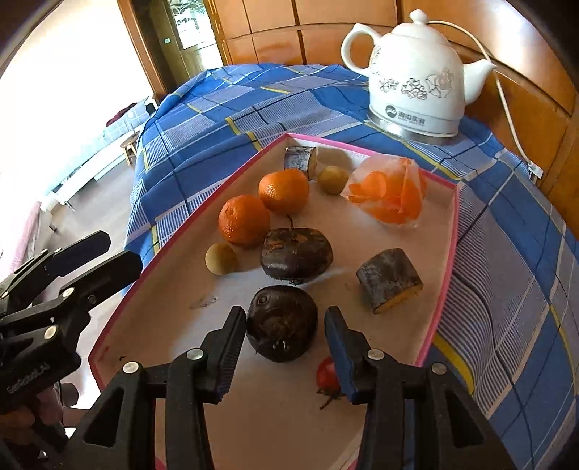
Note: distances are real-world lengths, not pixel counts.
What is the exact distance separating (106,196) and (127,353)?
2012mm

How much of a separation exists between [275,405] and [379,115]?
0.35 meters

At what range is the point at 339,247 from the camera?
16.6cm

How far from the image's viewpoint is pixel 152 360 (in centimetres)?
13.7

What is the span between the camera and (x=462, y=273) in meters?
0.13

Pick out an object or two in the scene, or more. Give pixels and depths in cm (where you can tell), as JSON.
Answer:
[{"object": "dark round fruit", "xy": [282, 325], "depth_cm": 11.3}, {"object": "small red fruit", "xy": [325, 376], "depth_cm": 10.2}, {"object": "white ceramic kettle", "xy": [415, 79]}, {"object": "dark flat fruit", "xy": [297, 251], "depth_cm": 13.2}, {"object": "shallow pink-rimmed tray", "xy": [443, 288], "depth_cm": 10.8}]

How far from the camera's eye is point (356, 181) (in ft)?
0.49

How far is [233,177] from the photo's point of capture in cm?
19.2

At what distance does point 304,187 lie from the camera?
6.63 inches

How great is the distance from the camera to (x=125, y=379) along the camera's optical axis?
2.15 inches

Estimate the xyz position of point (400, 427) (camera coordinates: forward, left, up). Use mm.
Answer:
(41, -32, -49)

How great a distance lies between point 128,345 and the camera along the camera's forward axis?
0.14 m

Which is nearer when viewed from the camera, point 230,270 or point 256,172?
point 230,270

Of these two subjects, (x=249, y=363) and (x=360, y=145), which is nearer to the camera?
(x=249, y=363)

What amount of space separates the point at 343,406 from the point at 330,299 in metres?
0.07

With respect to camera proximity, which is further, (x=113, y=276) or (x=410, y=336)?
(x=410, y=336)

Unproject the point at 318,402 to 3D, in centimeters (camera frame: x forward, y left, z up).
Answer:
(11.1, -2.1, -9.0)
